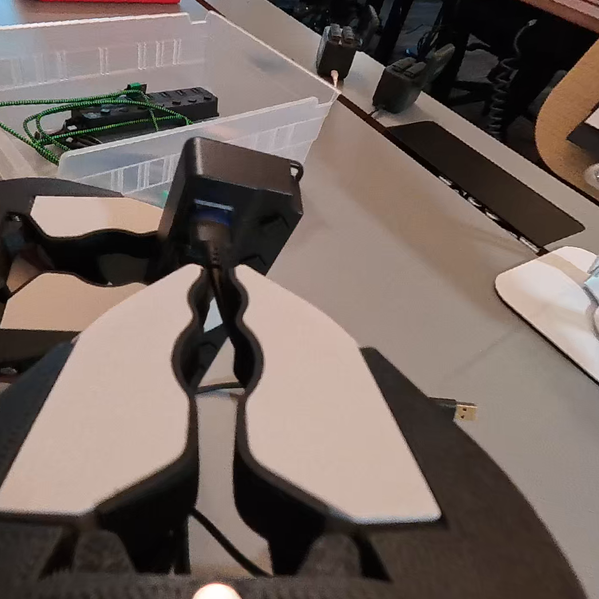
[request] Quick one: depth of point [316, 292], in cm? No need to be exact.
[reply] 41 cm
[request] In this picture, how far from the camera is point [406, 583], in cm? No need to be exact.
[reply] 6 cm
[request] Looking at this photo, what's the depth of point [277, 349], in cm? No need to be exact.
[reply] 10 cm
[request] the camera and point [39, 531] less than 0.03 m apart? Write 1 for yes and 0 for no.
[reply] 0
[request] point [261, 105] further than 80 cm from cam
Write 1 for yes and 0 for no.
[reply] 0
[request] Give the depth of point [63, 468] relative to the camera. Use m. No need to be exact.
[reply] 0.07 m
